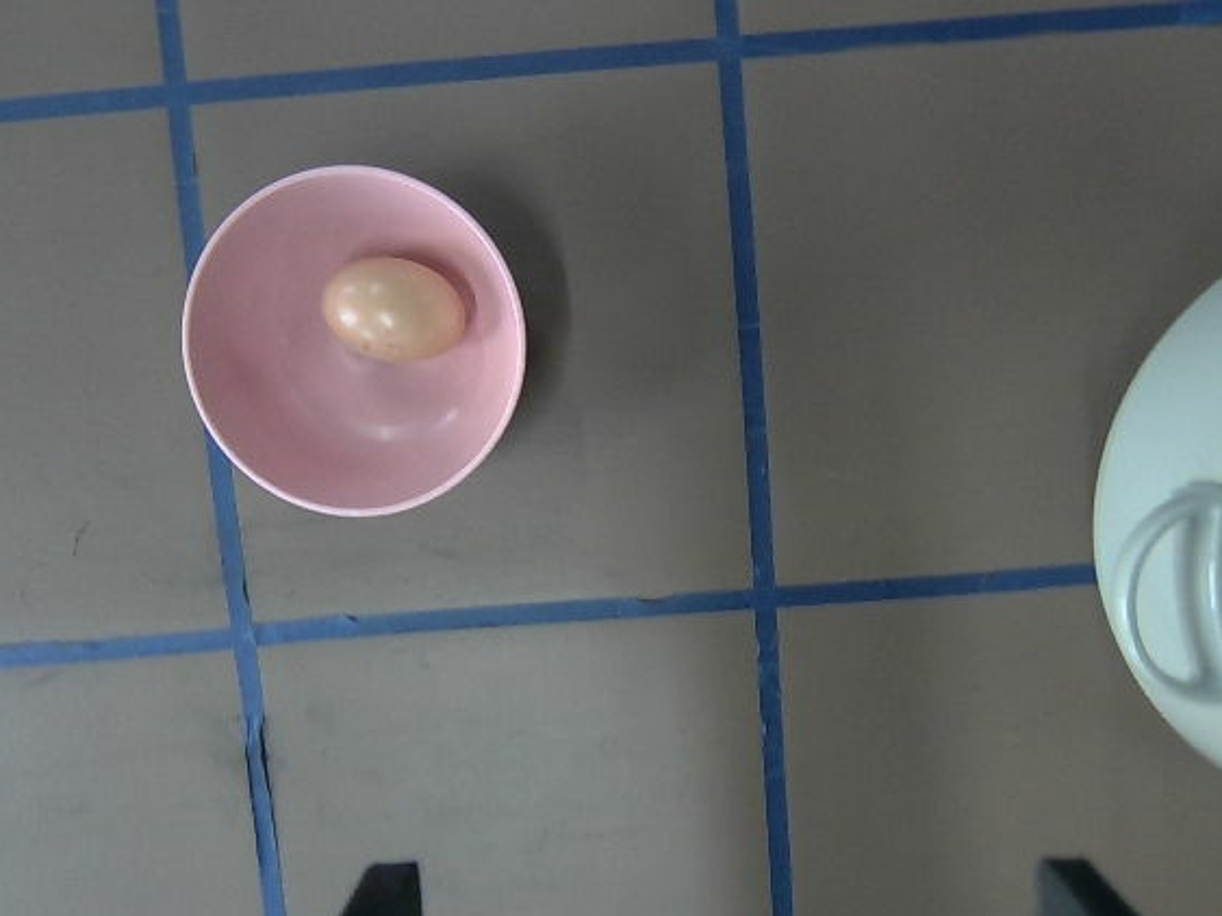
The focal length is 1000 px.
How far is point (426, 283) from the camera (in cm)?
41.0
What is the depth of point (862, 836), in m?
0.469
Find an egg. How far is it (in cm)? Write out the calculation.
Location: (393, 309)
Endpoints: (322, 309), (465, 309)
Apparent span = 465 - 322 = 143 px
Physical span: about 5.8 cm
Distance from the camera = focal length * physical span / apparent span = 1000 * 5.8 / 143 = 40.6 cm
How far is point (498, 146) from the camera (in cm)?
43.4
